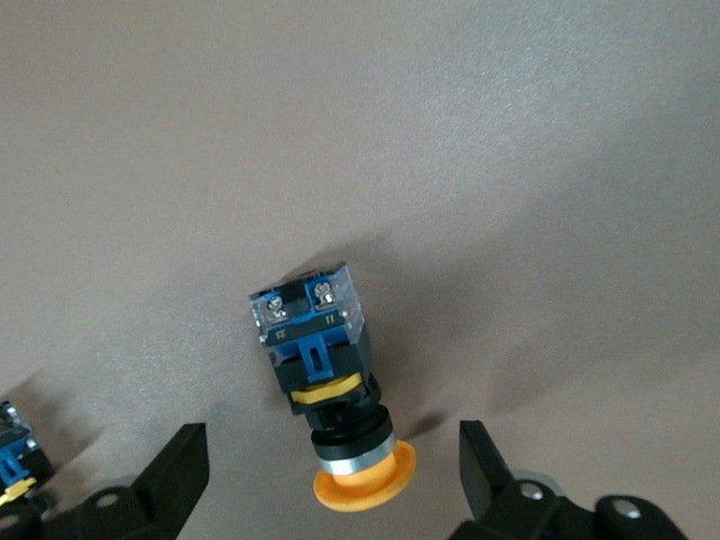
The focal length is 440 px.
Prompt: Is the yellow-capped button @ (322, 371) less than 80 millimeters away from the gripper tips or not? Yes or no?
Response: Yes.

